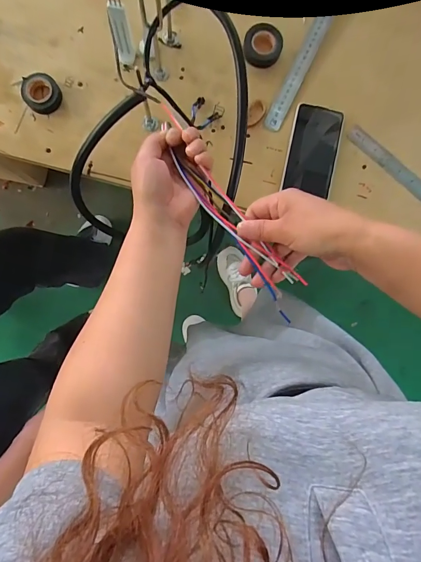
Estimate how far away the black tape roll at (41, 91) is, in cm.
53.2
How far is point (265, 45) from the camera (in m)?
0.537
